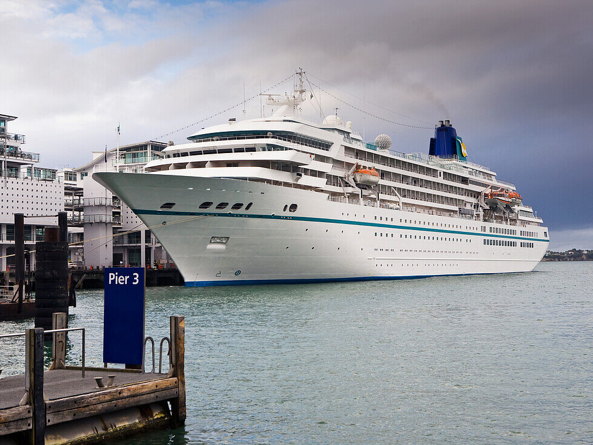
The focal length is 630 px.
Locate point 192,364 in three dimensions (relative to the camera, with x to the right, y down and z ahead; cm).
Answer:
(-262, 359, 1588)

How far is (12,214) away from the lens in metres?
51.3

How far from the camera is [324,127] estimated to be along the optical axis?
46.2 meters

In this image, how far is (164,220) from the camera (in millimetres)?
34028

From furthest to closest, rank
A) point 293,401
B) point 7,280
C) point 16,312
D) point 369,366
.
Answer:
1. point 7,280
2. point 16,312
3. point 369,366
4. point 293,401

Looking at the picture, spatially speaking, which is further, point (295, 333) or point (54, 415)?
point (295, 333)

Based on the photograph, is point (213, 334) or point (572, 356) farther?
point (213, 334)

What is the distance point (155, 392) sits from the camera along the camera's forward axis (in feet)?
33.3

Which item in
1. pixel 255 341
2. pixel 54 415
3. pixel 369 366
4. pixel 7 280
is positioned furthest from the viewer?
pixel 7 280

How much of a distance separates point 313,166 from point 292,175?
287cm

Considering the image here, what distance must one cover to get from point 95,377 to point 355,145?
39.5m

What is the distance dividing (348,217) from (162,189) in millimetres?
13685

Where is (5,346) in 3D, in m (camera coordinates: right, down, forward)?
(-9.05, 3.85, 19.41)

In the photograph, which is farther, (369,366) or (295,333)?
(295,333)

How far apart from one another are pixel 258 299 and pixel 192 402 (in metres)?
19.4

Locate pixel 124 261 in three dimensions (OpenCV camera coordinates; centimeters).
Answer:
(-1679, 379, 6129)

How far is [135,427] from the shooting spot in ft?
32.7

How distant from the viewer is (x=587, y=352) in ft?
59.3

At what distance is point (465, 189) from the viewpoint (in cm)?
6396

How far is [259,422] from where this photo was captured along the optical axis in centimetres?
1108

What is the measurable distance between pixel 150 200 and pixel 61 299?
51.3 ft

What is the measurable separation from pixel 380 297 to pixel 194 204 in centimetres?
1122

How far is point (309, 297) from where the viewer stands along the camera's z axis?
3261cm
